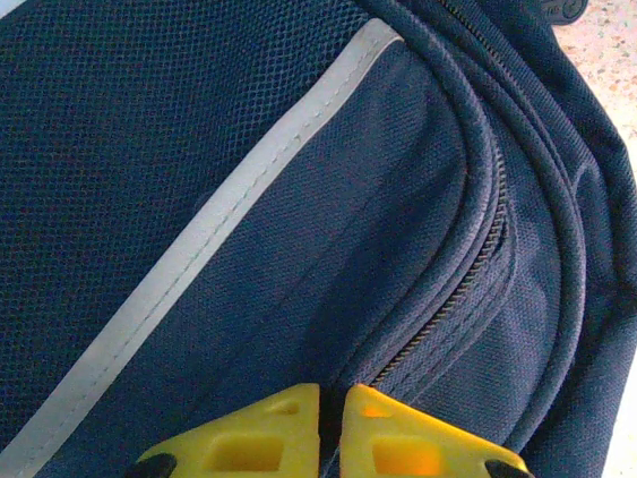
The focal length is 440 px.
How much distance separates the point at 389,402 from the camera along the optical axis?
8.0cm

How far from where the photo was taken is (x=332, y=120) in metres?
0.117

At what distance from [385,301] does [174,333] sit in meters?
0.055

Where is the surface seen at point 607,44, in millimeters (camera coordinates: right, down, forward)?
(116, -78, 176)

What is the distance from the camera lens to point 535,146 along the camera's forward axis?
0.141 m

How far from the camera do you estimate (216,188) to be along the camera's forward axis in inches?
4.51

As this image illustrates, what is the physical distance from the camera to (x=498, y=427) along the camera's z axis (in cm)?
13.1

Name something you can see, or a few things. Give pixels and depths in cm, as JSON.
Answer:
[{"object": "zipper", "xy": [459, 297], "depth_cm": 11.8}]

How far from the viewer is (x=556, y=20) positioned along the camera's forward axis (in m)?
0.176

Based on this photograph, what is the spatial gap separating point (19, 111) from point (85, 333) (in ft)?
0.189

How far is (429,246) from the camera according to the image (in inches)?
4.42

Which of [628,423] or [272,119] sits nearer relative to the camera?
[272,119]

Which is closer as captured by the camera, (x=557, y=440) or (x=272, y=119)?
(x=272, y=119)

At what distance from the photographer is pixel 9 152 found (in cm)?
10.9

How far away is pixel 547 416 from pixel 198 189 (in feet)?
0.443

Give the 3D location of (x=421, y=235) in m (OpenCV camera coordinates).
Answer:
(0.027, -0.001, 0.113)

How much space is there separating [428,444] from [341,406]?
0.034 metres

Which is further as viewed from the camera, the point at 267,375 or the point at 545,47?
the point at 545,47
